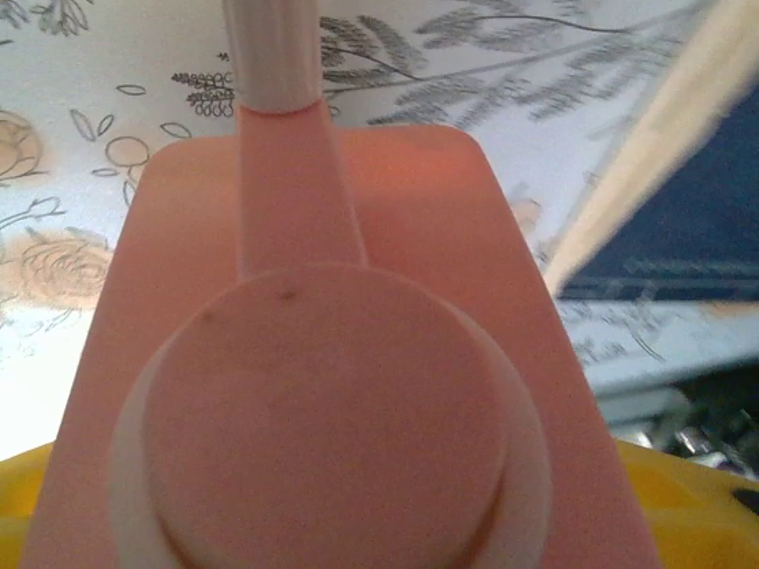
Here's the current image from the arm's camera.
If the white ribbed cap at x=269, y=17 were pushed to the pink bottle at x=322, y=365, would it move closer to the viewer or farther from the viewer?
=> closer
Down or up — which way should the gripper shift in the frame to retreat from the pink bottle at x=322, y=365?
=> down
In the image, is the pink bottle at x=322, y=365 up or down from the white ribbed cap at x=269, y=17?
=> down
